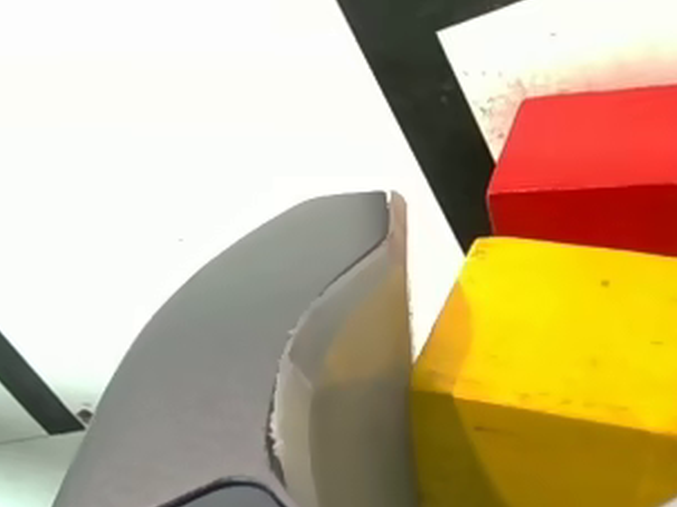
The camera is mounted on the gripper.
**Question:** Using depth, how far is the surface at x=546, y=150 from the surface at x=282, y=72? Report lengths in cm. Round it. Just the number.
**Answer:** 7

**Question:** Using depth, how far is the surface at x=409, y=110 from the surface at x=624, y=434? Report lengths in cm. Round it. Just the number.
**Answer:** 12

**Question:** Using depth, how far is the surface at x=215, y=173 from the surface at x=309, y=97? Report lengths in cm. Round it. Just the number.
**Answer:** 4

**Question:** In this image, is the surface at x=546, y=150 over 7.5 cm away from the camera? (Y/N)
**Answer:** Y.

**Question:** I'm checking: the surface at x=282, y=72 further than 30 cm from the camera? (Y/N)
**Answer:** N.

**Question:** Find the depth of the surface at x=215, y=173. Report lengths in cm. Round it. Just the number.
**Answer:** 23

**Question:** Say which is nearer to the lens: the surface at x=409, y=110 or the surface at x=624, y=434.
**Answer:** surface at x=624, y=434

